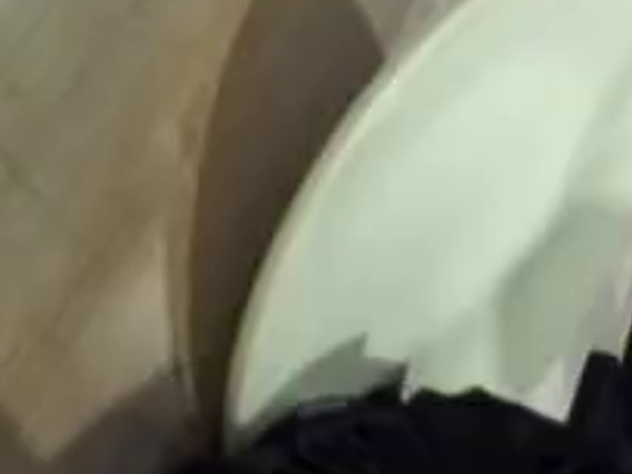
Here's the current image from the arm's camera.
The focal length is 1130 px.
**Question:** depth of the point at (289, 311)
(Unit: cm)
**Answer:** 17.5

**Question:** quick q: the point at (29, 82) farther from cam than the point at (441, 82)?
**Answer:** No

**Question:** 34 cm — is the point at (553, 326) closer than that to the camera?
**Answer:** Yes

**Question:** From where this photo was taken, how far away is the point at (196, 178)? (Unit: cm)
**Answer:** 16.0

